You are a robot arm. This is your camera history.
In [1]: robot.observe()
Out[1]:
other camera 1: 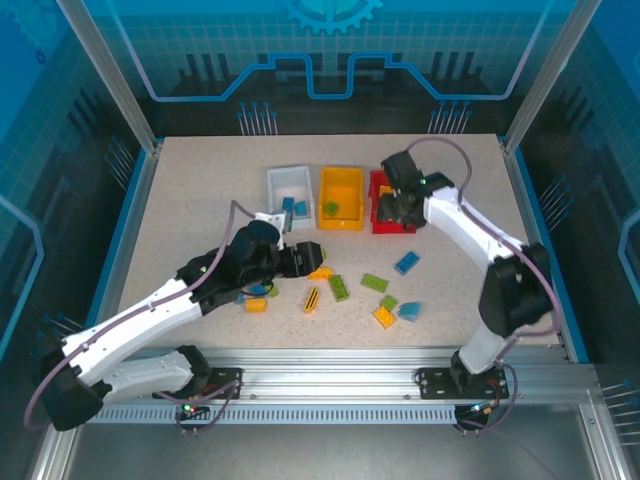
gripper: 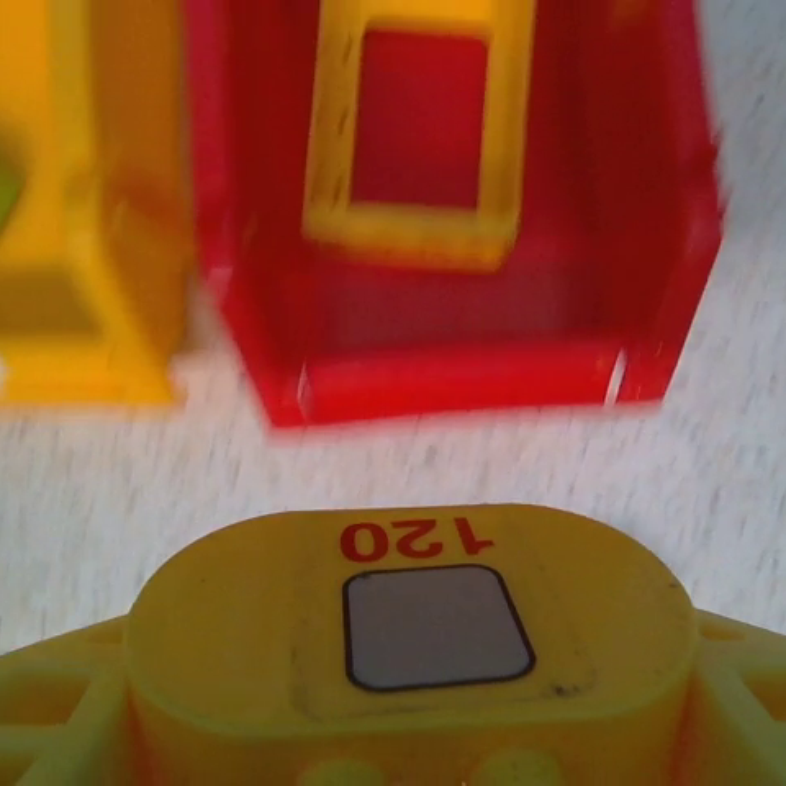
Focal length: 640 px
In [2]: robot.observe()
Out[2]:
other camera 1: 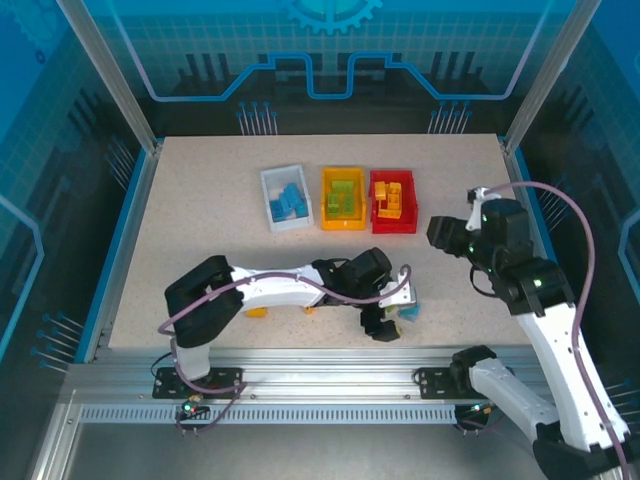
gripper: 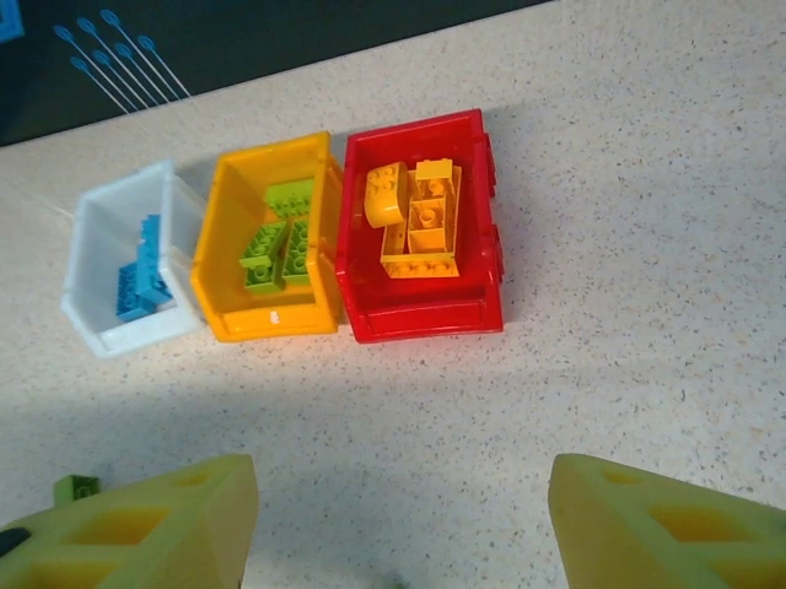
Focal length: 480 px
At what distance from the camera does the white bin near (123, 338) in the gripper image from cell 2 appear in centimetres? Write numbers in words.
Forty-six centimetres

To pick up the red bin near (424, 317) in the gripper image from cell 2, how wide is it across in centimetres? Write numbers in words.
Twelve centimetres

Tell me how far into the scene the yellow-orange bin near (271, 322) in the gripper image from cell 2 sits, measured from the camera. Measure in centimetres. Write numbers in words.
Forty-two centimetres

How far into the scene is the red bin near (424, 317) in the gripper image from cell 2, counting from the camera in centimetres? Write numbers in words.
Thirty-seven centimetres

